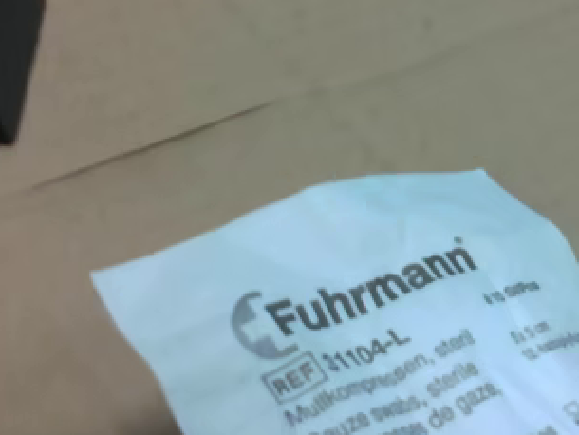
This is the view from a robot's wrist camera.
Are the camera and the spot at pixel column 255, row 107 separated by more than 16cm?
Yes
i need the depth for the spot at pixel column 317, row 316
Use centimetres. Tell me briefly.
Somewhere near 15.9cm.
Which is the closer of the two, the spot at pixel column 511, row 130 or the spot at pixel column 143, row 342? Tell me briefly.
the spot at pixel column 143, row 342
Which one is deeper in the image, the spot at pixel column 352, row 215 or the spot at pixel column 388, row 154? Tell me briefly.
The spot at pixel column 388, row 154.
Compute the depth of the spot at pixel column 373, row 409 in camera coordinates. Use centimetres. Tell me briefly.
It's roughly 15.0cm from the lens.
